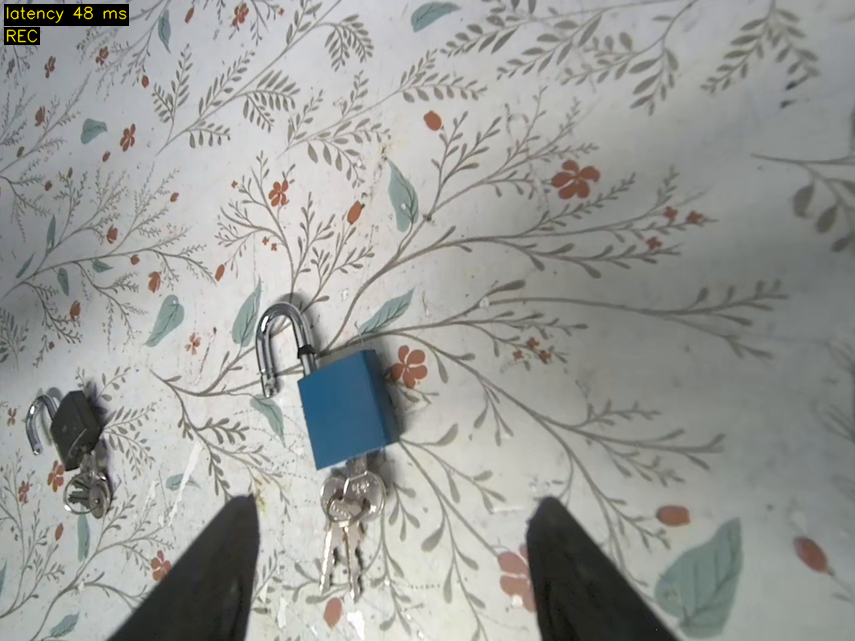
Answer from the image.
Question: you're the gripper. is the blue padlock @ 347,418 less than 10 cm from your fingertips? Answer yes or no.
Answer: yes

